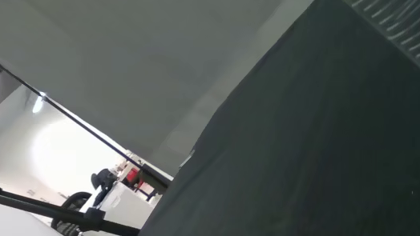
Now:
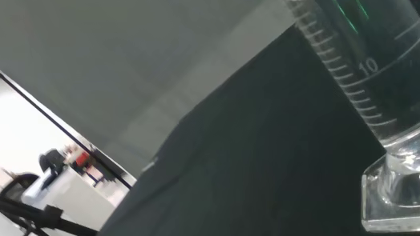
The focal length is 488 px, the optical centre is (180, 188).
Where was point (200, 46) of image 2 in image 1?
[234, 43]
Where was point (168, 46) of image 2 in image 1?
[202, 48]
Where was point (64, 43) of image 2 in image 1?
[101, 59]
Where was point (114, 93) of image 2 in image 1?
[153, 101]
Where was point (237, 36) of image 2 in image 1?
[270, 27]
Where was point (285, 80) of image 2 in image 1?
[313, 43]
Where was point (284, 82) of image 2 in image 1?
[311, 45]
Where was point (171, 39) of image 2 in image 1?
[204, 40]
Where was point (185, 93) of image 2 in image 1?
[223, 92]
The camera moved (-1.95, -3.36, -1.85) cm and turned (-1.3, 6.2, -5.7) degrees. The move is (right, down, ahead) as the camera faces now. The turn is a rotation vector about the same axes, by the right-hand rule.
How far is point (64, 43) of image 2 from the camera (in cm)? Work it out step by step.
Same point in image 1: (101, 59)
Lens distortion: small
With the camera's turn undone = (101, 59) rotated by (1.3, -6.2, 5.7) degrees = (59, 34)
Disparity in y = 34 − 43 = -9 px, too small to triangulate
Depth ≈ 200.0 cm
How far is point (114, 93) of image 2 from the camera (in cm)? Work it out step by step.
Same point in image 1: (153, 101)
Lens distortion: small
With the camera's turn undone = (153, 101) rotated by (1.3, -6.2, 5.7) degrees = (109, 84)
Disparity in y = 84 − 93 = -9 px, too small to triangulate
Depth ≈ 208.8 cm
